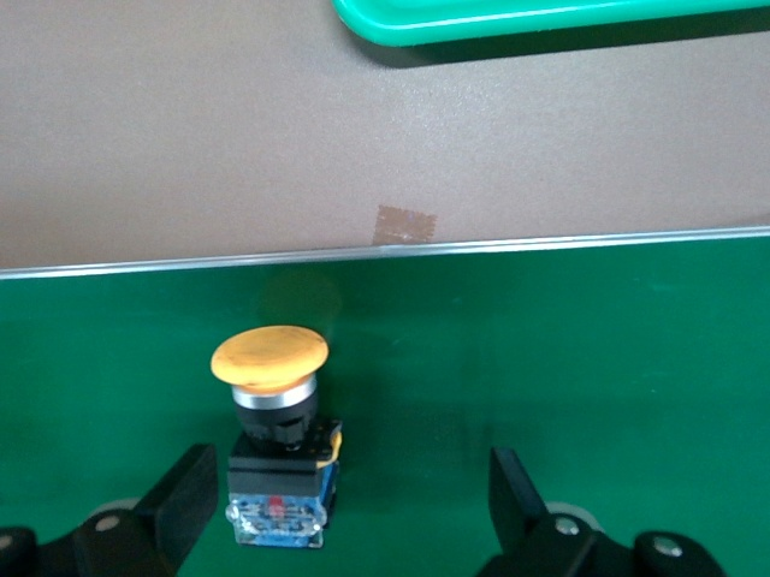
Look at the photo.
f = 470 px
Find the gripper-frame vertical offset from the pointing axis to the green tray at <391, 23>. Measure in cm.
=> up 16.7 centimeters
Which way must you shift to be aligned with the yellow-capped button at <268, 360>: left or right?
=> left
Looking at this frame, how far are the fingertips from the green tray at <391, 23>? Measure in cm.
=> 17.5 centimeters
